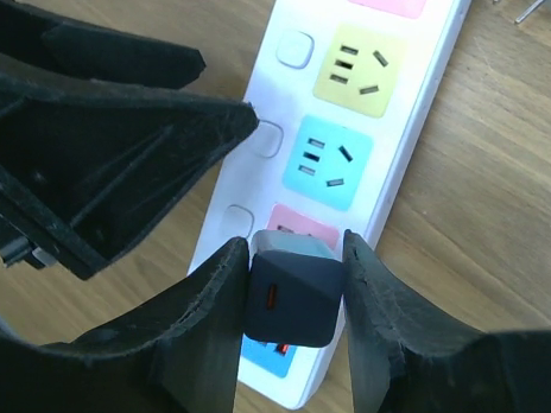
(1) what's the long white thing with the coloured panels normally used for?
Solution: It supplies mains power to several plugged-in devices at once.
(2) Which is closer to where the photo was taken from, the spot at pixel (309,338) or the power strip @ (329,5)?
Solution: the spot at pixel (309,338)
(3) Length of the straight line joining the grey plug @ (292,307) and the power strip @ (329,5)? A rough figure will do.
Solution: ~13cm
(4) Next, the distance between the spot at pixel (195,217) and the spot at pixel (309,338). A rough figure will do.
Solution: ~14cm
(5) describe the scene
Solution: A white power strip with pastel-coloured socket panels lies diagonally on a brown wood-grain surface. Black gripper fingers at the bottom are around a dark grey, blocky object over the strip, and another black gripper reaches in from the left.
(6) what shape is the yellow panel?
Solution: Square with rounded corners
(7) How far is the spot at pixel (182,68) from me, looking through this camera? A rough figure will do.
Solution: ~23cm
